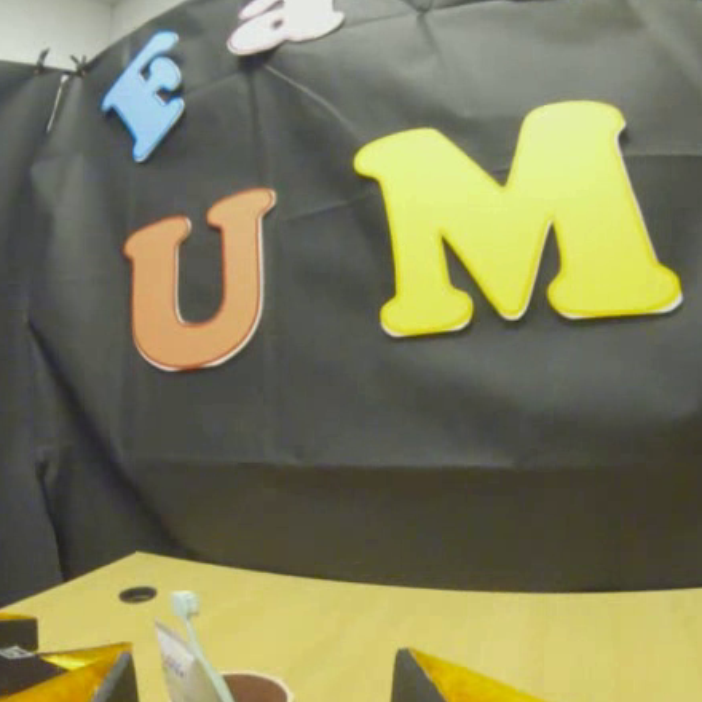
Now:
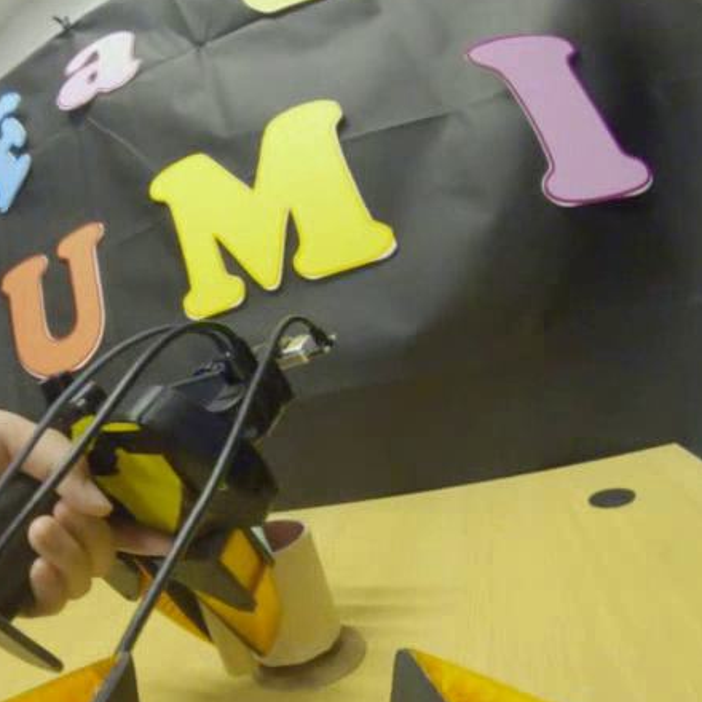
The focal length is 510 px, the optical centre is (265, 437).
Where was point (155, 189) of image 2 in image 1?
[361, 159]
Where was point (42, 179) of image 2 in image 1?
[196, 129]
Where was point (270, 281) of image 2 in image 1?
[511, 308]
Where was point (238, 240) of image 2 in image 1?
[474, 245]
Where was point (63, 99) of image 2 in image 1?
[235, 43]
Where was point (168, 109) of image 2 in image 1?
[384, 70]
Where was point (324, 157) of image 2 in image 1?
[602, 168]
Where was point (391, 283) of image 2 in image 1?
[665, 345]
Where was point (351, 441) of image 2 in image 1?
[572, 528]
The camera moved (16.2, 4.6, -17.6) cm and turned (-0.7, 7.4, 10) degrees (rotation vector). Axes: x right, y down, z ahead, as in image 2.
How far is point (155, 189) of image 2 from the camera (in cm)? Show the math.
Same point in image 1: (361, 159)
Lens distortion: too large to triangulate
Estimated depth ~ 73.9 cm
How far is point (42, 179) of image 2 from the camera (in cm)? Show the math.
Same point in image 1: (196, 129)
Lens distortion: too large to triangulate
Estimated depth ~ 86.7 cm
